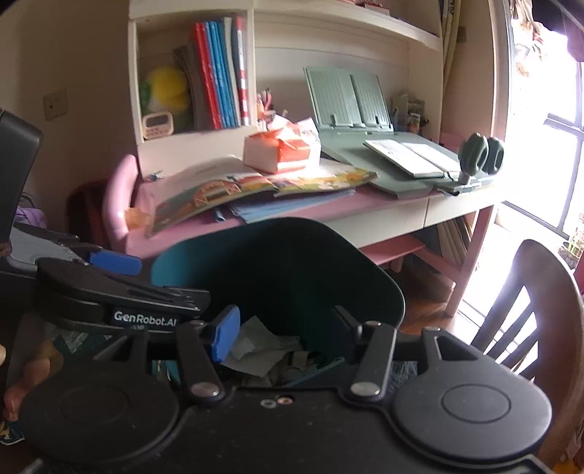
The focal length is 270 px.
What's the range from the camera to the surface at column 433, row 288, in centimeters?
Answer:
It's 124.4 cm away.
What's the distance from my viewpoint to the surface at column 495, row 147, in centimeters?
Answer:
41.5 cm or so.
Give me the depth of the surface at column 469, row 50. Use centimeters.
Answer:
Around 70.1 cm.
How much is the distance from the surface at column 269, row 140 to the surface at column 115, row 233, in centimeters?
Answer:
Close to 29.6 cm.
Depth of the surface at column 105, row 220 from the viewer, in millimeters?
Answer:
333 mm or so.
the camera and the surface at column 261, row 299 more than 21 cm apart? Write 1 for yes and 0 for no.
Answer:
1
